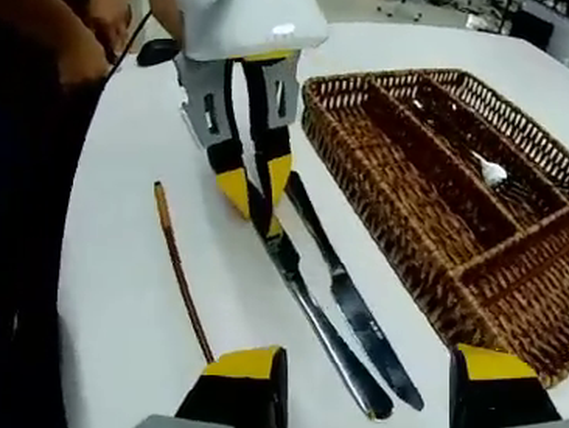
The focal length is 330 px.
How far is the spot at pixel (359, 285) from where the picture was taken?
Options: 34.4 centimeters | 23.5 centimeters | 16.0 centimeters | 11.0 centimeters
23.5 centimeters
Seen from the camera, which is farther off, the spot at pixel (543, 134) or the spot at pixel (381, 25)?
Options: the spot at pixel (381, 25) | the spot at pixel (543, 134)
the spot at pixel (381, 25)
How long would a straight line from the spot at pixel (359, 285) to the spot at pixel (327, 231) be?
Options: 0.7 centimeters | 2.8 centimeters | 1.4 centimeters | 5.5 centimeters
5.5 centimeters
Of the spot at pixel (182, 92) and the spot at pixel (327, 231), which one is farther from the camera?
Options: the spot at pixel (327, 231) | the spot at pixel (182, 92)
the spot at pixel (182, 92)
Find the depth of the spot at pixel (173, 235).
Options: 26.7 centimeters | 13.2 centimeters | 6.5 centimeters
26.7 centimeters
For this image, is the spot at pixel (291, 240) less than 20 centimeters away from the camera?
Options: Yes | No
No
